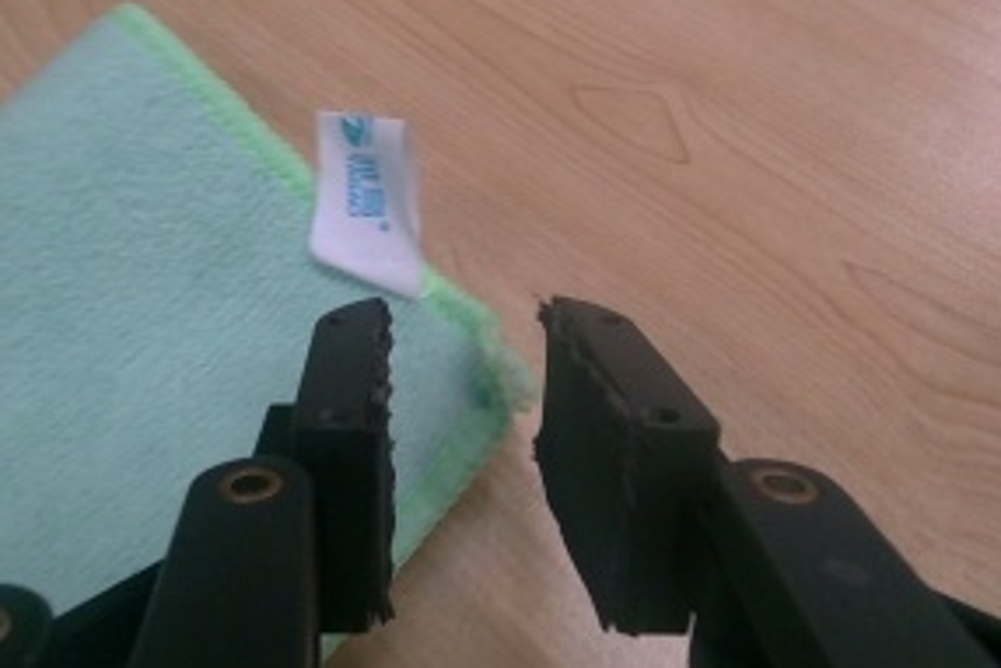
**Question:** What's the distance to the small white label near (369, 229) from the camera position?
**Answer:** 6.0 in.

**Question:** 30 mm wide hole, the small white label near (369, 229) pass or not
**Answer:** Yes.

